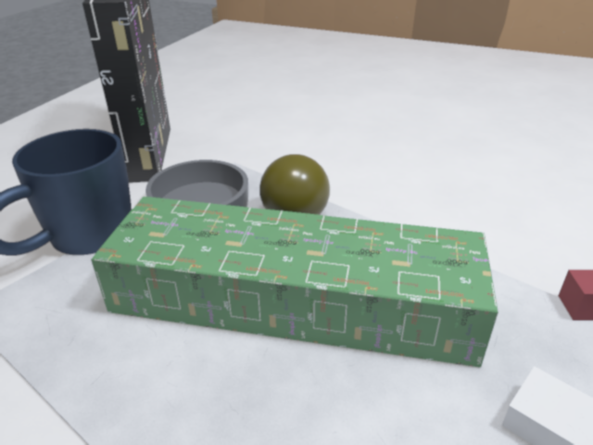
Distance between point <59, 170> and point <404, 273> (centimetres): 28.4
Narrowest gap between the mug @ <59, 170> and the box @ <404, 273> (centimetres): 2.3
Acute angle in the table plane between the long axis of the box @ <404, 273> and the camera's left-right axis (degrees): 11
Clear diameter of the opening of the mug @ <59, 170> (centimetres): 6.8
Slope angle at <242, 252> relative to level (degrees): 0
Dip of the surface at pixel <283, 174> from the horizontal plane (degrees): 37
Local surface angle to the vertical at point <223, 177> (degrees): 6
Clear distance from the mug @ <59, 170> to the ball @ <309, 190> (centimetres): 10.1
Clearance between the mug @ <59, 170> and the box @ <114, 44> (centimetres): 4.0
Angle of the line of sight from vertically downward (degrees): 54
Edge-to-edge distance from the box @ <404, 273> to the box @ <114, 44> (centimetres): 10.4
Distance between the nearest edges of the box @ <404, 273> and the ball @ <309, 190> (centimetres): 2.9
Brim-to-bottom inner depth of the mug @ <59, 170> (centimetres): 6.6
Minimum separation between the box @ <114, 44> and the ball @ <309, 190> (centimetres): 11.6
